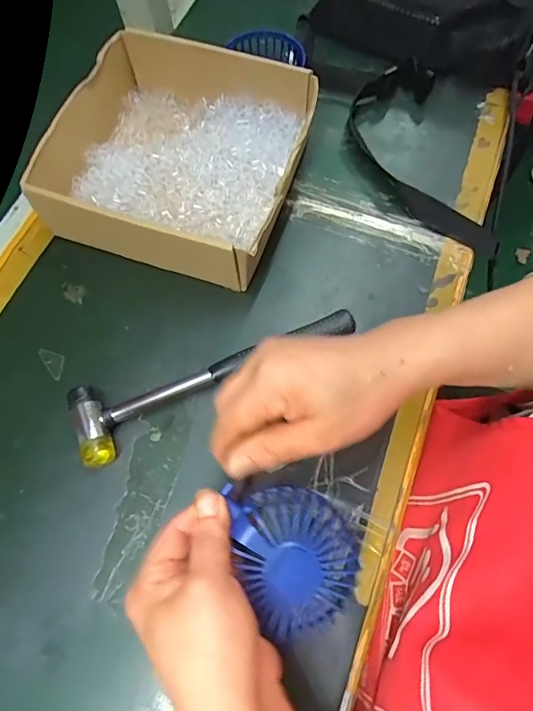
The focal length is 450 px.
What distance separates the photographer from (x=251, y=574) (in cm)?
26.3

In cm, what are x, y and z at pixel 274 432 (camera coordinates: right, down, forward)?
(0.4, 4.5, 26.6)

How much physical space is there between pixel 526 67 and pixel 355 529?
465 mm

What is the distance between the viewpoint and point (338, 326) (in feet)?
1.22

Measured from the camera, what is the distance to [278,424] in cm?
26.6

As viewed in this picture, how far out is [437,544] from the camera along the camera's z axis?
0.948 feet

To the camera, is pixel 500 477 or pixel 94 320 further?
pixel 94 320

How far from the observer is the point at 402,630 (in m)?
0.27

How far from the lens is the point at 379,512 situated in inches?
13.22

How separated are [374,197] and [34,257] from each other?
324mm

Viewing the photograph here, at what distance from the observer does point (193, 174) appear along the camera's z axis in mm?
427

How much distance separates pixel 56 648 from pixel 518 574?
0.956 feet

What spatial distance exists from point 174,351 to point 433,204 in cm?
27.2

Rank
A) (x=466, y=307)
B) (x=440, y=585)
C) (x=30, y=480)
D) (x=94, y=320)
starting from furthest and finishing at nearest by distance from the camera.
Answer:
(x=94, y=320) → (x=30, y=480) → (x=466, y=307) → (x=440, y=585)

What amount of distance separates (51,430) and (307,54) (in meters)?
0.44

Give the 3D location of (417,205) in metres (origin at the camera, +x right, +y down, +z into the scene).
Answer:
(0.140, -0.140, 0.422)

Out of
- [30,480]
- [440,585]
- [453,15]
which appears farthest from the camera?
[453,15]

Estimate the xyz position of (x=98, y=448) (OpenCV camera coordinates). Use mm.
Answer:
(-126, 69, 338)

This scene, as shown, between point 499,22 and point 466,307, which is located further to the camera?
point 499,22

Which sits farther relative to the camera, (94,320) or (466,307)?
(94,320)

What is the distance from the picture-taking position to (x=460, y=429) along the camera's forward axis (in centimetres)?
34.1

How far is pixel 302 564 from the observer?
0.28 meters

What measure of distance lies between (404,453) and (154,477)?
0.636 feet
